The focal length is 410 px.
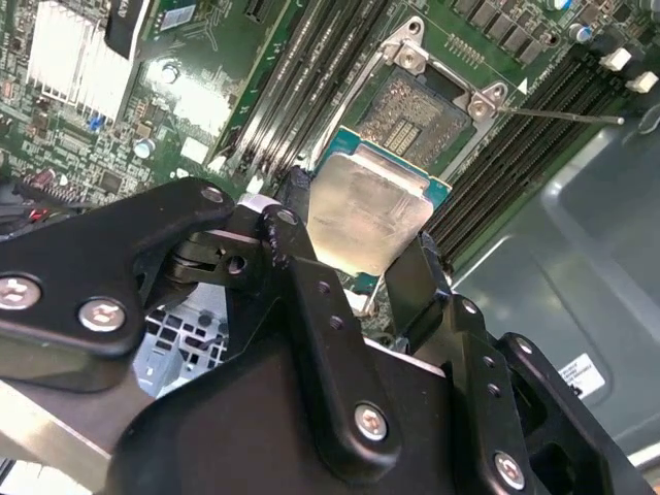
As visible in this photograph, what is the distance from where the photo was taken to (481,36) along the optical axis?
197 millimetres

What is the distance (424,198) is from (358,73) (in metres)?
0.099

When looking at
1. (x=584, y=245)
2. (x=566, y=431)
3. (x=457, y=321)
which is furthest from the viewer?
(x=584, y=245)

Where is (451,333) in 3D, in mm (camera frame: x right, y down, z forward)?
(32, 23, 106)

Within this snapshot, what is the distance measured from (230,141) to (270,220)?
119mm

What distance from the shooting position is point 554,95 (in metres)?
0.212

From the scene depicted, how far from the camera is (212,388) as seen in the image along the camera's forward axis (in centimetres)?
6.2

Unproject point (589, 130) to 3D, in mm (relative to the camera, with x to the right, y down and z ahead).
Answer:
(144, -63, 223)

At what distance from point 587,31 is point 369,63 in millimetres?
102

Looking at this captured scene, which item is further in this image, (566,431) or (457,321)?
(457,321)

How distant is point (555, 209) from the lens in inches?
9.12

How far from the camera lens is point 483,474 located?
6.4 cm

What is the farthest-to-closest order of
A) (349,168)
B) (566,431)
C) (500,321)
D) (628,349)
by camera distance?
(500,321) → (628,349) → (349,168) → (566,431)

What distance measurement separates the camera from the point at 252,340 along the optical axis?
0.094 metres

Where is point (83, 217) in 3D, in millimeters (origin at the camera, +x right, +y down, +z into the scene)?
(-46, -5, 76)

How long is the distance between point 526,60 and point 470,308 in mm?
145

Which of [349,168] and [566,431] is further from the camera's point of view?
[349,168]

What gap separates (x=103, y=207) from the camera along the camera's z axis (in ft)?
0.264

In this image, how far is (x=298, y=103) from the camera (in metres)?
0.215

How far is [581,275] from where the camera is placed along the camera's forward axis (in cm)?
19.7

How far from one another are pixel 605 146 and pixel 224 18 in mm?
211

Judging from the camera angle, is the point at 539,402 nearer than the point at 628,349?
Yes
